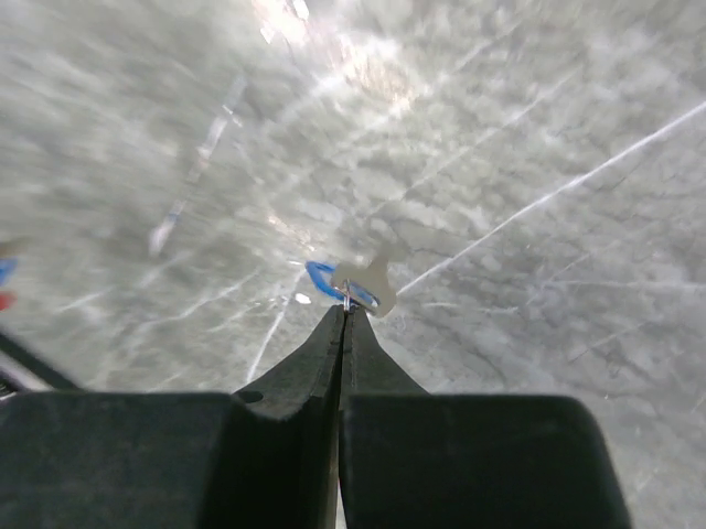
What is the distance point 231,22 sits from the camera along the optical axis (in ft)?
0.691

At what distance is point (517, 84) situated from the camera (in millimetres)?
194

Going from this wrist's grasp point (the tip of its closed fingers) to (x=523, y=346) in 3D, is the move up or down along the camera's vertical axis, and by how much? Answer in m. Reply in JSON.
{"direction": "down", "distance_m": 0.024}

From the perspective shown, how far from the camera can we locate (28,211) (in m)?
0.251

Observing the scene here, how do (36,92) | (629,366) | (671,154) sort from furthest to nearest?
(36,92) > (629,366) > (671,154)

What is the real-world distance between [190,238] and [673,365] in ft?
0.831

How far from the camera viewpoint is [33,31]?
0.229 m

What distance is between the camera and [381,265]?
221mm

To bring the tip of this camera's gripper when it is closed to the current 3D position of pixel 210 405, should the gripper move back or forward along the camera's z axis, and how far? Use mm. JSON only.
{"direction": "back", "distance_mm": 115}

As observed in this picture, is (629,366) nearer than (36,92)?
Yes

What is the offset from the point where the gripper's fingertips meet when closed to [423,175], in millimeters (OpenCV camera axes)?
(35, -60, 60)

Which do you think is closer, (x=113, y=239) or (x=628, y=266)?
(x=628, y=266)

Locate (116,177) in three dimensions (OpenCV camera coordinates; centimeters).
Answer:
(-13.5, -4.7, 23.7)

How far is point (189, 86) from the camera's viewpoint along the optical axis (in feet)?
0.723

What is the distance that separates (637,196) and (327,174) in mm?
144

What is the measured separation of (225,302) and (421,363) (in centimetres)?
11.2

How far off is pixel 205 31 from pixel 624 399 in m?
0.277

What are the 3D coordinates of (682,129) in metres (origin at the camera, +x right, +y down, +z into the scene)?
(0.140, -0.058, 0.187)

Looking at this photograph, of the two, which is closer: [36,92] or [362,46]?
[362,46]

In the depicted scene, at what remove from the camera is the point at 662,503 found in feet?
0.721

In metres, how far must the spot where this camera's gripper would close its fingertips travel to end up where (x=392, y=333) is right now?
0.083

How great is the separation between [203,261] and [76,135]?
0.099 metres

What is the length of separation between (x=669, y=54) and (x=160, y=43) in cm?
23.7

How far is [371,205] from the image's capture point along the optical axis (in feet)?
0.709

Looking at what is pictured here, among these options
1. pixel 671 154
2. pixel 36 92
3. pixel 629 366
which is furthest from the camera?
pixel 36 92

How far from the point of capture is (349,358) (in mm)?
98

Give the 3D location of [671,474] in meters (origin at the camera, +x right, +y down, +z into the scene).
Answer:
(0.156, 0.107, 0.216)
